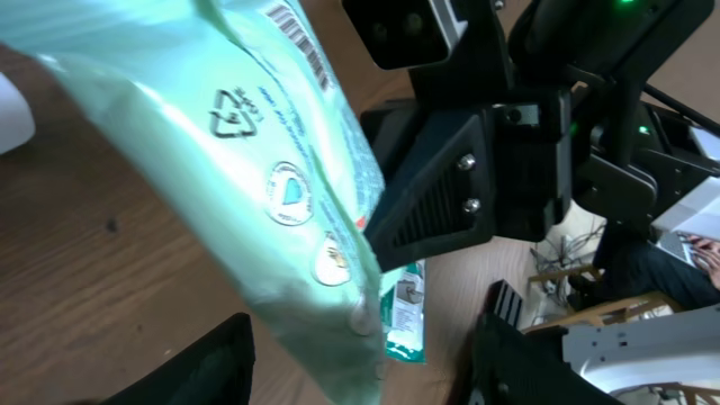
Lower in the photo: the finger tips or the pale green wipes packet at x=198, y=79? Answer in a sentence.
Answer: The finger tips are lower in the photo.
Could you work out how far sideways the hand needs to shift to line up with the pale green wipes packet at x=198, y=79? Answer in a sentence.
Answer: With respect to the gripper tips, the lateral displacement of the pale green wipes packet at x=198, y=79 is 0.027 meters left.
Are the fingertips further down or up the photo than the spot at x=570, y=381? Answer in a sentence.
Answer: The fingertips are further up in the photo.
